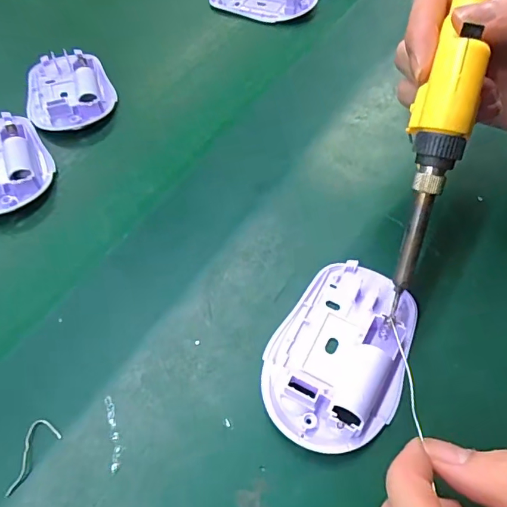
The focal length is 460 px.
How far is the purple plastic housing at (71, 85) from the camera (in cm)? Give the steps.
Endpoints: (26, 97), (117, 96)
True size: about 6.6 cm
Size in pixels = sqrt((117 - 26)^2 + (97 - 96)^2) = 91 px
Distance = focal length * true size / size in pixels = 460 * 6.6 / 91 = 33.4 cm
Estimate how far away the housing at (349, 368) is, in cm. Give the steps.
Endpoints: (337, 262), (336, 455)
True size: about 9.2 cm
Size in pixels = sqrt((337 - 336)^2 + (455 - 262)^2) = 193 px
Distance = focal length * true size / size in pixels = 460 * 9.2 / 193 = 21.9 cm
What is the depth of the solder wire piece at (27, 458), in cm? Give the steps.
Endpoints: (61, 433), (5, 497)
True size: about 3.6 cm
Size in pixels = sqrt((61 - 5)^2 + (497 - 433)^2) = 85 px
Distance = focal length * true size / size in pixels = 460 * 3.6 / 85 = 19.5 cm
